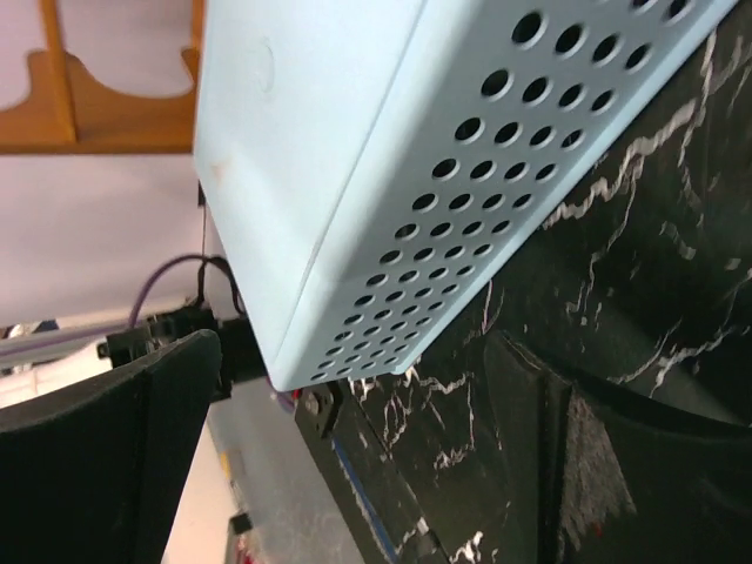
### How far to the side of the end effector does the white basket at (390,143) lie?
1.3 centimeters to the right

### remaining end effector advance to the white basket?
3.4 centimeters

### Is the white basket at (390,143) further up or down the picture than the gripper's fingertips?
up

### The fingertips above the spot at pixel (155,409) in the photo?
yes

